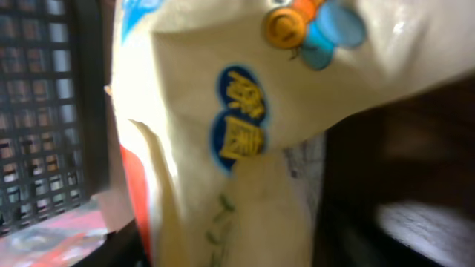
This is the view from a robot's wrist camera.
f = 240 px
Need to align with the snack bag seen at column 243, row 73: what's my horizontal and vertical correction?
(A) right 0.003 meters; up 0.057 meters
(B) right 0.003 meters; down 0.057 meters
A
